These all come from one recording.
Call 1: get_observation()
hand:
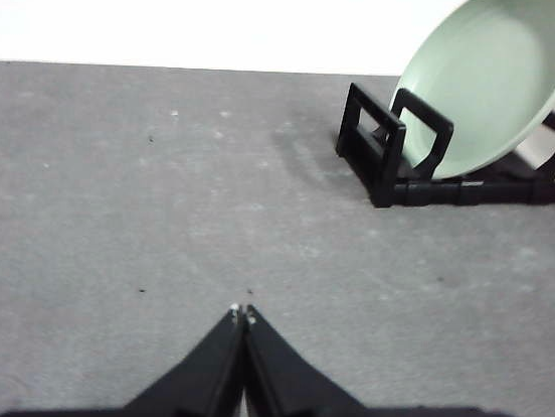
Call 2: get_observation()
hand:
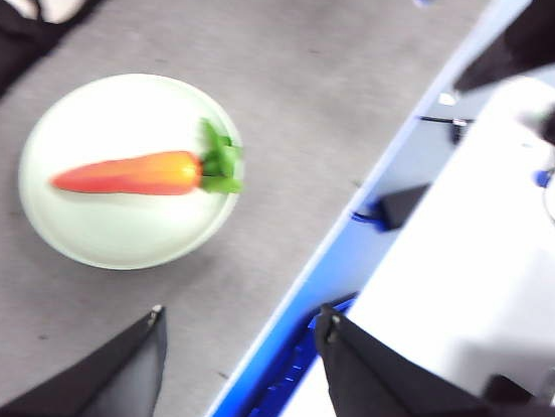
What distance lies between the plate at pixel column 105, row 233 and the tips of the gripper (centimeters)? 31.6 cm
